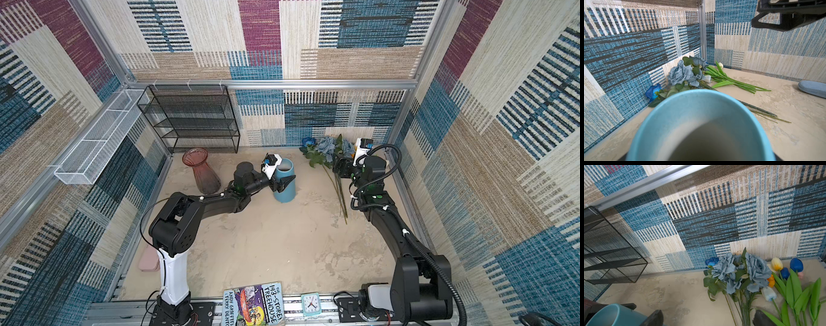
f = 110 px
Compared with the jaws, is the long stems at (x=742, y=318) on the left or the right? right
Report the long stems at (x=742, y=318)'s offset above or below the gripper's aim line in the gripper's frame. down 21.3cm
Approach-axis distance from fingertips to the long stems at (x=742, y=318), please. approx. 14.4cm
